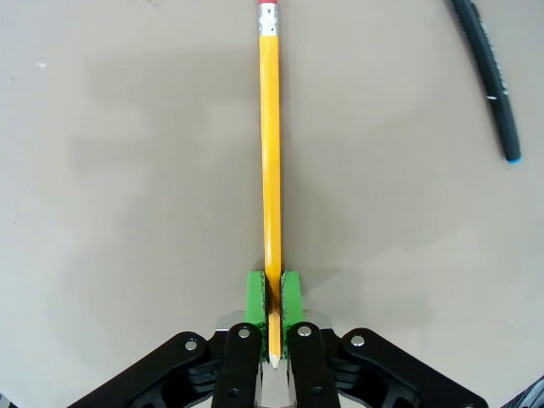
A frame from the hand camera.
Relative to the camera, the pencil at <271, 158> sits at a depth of 5.2 in.
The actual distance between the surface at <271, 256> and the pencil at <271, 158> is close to 1.7 in.
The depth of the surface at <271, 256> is 5.8 in.
